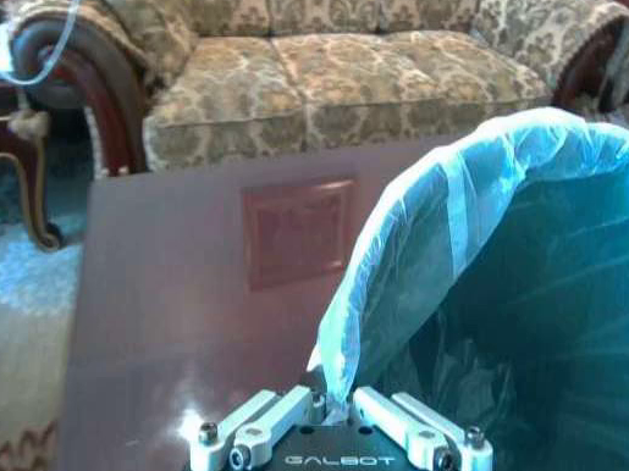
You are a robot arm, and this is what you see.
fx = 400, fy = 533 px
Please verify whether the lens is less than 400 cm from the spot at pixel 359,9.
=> Yes
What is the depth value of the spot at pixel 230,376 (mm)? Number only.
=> 549
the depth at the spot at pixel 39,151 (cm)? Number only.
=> 125.8
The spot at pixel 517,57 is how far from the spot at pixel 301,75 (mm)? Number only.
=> 1009
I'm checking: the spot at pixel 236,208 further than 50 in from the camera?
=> No
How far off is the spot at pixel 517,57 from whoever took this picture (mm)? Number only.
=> 1780
